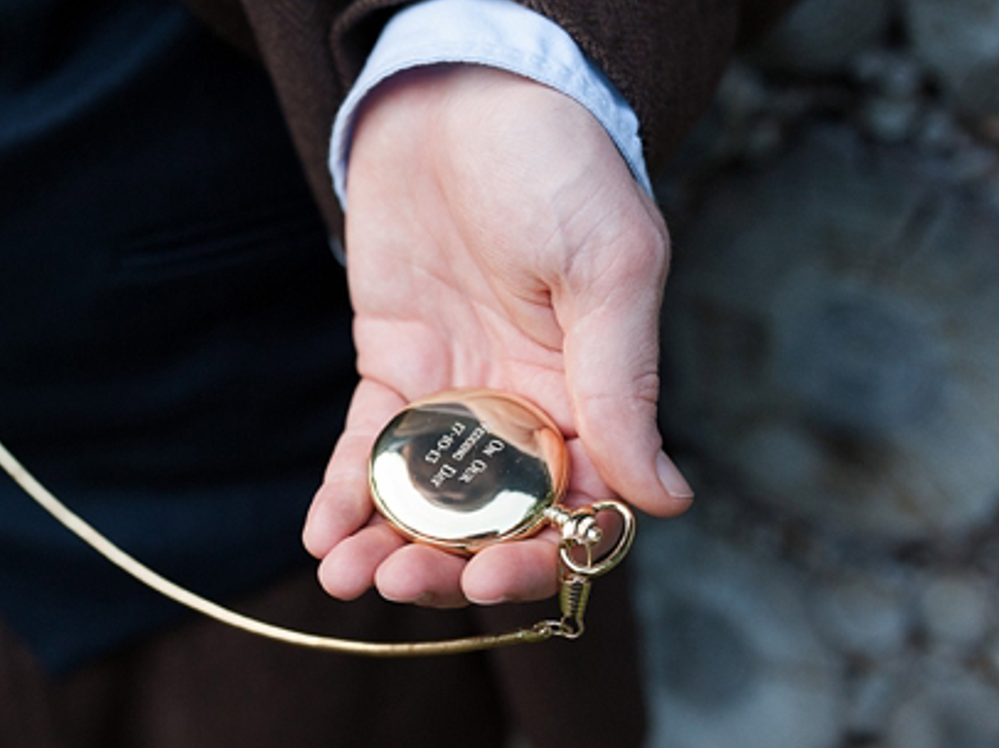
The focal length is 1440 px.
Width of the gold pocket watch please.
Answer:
A grasp on the gold pocket watch requires a jaw opening of about 3.9 cm.
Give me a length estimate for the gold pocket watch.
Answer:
The longest measurement of the gold pocket watch is around 6.3 cm.
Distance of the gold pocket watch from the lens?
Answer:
The gold pocket watch is at a depth of 34.1 cm.
